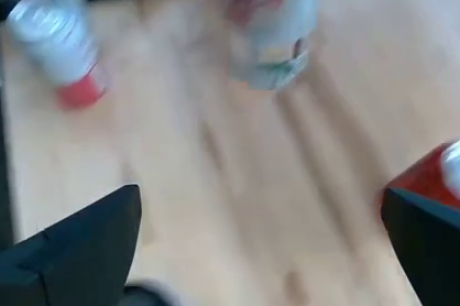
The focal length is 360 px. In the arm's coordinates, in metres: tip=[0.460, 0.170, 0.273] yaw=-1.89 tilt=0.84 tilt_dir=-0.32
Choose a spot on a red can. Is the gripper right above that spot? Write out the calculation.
Red can: pixel (458, 176)
Going straight down, the gripper lands at: (245, 285)
Offset right in the image ≈ 0.166 m
Offset up in the image ≈ 0.069 m
Image right, in the arm's axes = (cos(yaw), sin(yaw)) = (cos(-1.89), sin(-1.89)) = (-0.314, -0.949)
Image up, in the arm's axes = (-sin(yaw), cos(yaw)) = (0.949, -0.314)
Move = offset right × image right + offset up × image up = 0.166 × (-0.314, -0.949) + 0.069 × (0.949, -0.314) = (0.013, -0.179) m
Target = tip + move = (0.460, 0.170) + (0.013, -0.179) = (0.473, -0.009) m
Distance to move = √(0.013² + (-0.179)²) = 0.179 m
Lined up (within 0.02 m)? 0.179 ≥ 0.02, so no
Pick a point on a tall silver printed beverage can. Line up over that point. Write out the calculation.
Tall silver printed beverage can: pixel (50, 29)
Going straight down, the gripper lands at: (245, 285)
Offset right in the image ≈ -0.185 m
Offset up in the image ≈ 0.209 m
Image right, in the arm's axes = (cos(yaw), sin(yaw)) = (cos(-1.89), sin(-1.89)) = (-0.314, -0.949)
Image up, in the arm's axes = (-sin(yaw), cos(yaw)) = (0.949, -0.314)
Move = offset right × image right + offset up × image up = -0.185 × (-0.314, -0.949) + 0.209 × (0.949, -0.314) = (0.256, 0.110) m
Target = tip + move = (0.460, 0.170) + (0.256, 0.110) = (0.716, 0.280) m
Distance to move = √(0.256² + 0.110²) = 0.279 m
Already lined up (within 0.02 m)? 0.279 ≥ 0.02, so no
